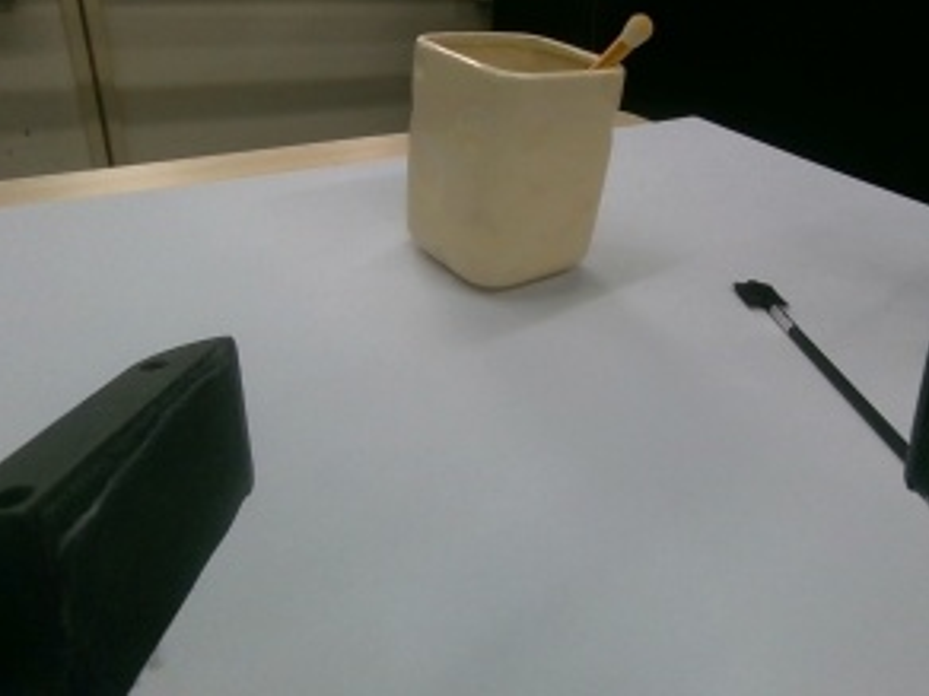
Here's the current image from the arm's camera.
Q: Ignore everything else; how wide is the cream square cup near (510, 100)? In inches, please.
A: Maybe 3.8 inches.
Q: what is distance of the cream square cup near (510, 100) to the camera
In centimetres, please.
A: The cream square cup near (510, 100) sits about 29.4 centimetres away.
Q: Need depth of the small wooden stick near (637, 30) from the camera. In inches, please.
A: 12.6 inches.
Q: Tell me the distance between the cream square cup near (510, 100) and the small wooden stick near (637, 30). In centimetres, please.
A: 7.6 centimetres or so.
